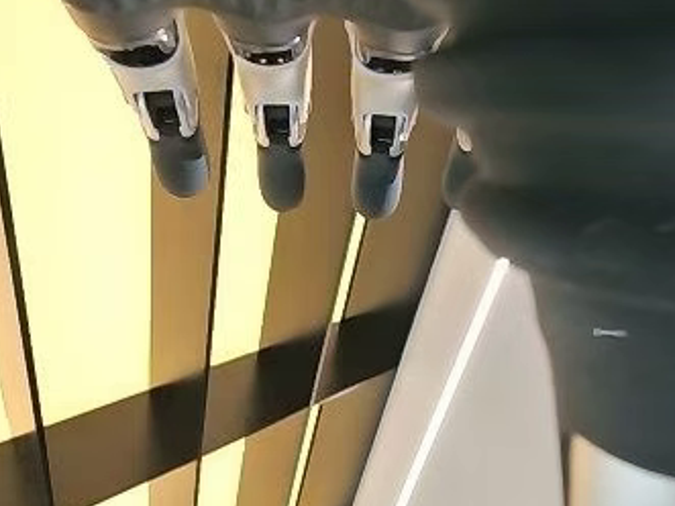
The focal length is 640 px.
Q1. What distance separates the spot at (62, 470) from the camera in centimetres?
A1. approximately 93.7 cm

Q2. Where along the depth axis is the spot at (629, 500), counting from the camera in centimetres?
A2. approximately 7.0 cm

Q3. Out of the spot at (439, 335) and the spot at (453, 15), which is closer in?
A3. the spot at (453, 15)

Q4. Is the spot at (109, 196) or is the spot at (368, 449) the farther one from the camera?
A4. the spot at (368, 449)

Q5. distance from camera to the spot at (457, 362) in centimetres?
A5. approximately 112.8 cm

Q6. Not the pixel distance, the real one: how far is the spot at (453, 15) from the spot at (109, 196) in centimetres?
A6. approximately 86.0 cm

Q7. How far do you reckon the spot at (629, 500) is from the spot at (62, 470) in centimetres?
A7. approximately 102.4 cm

Q8. Straight-line distance, the spot at (457, 362) to the spot at (368, 449) in centimetres?
A8. approximately 42.8 cm

